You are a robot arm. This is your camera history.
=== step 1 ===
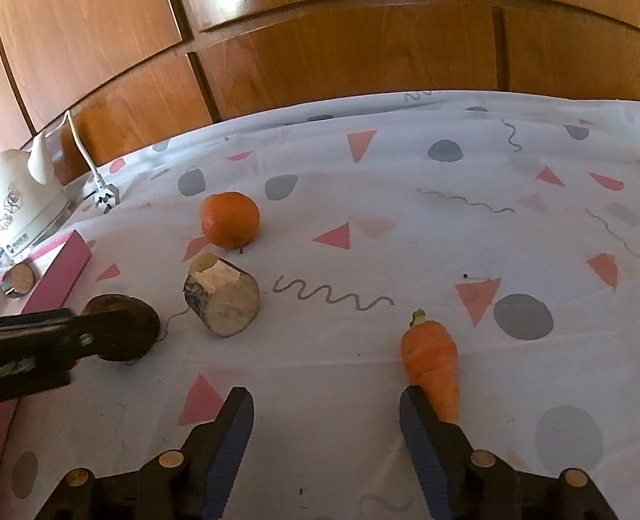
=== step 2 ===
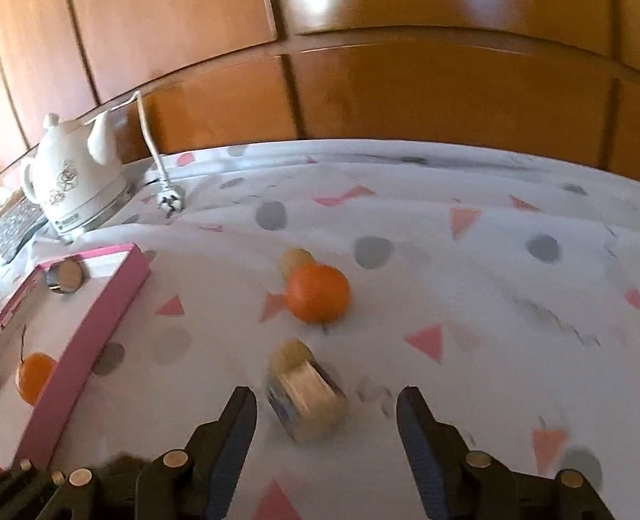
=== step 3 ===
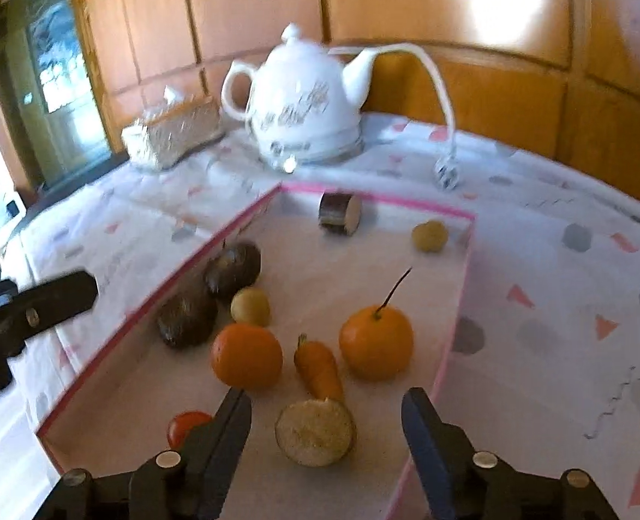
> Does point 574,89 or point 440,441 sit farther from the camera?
Point 574,89 is farther.
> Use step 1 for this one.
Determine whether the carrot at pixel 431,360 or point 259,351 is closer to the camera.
Looks like the carrot at pixel 431,360.
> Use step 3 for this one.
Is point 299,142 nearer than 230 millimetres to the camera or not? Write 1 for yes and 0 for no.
0
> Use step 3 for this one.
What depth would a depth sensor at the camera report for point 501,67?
Around 348 millimetres.
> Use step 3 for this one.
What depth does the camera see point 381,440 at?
It's 146 millimetres away.
